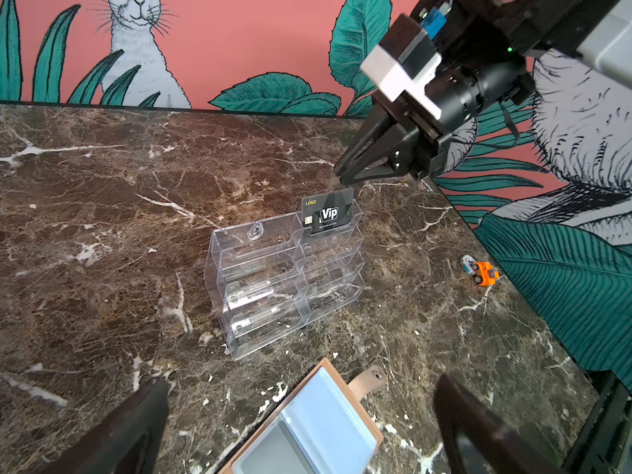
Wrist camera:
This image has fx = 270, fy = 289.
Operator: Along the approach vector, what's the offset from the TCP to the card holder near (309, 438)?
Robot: ~101 mm
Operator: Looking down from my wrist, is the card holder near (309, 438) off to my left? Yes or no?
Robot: no
